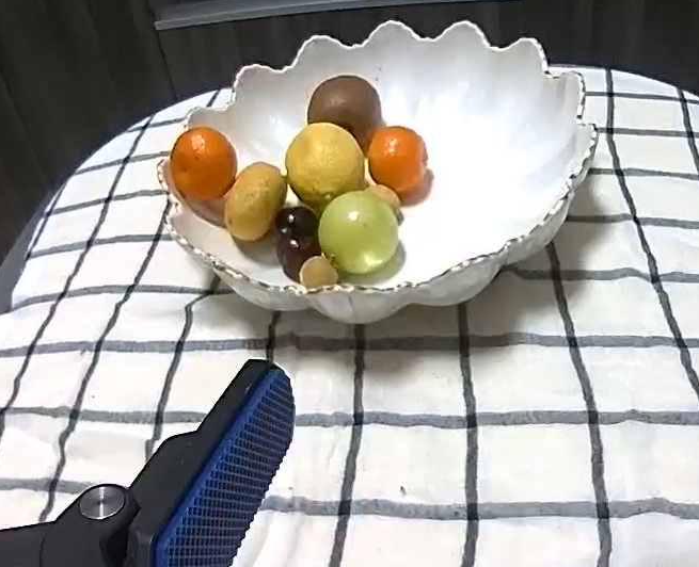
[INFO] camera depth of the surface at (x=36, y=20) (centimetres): 101.4
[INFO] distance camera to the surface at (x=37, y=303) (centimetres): 45.6
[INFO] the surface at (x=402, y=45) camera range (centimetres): 50.5
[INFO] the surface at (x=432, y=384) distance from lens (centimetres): 35.3
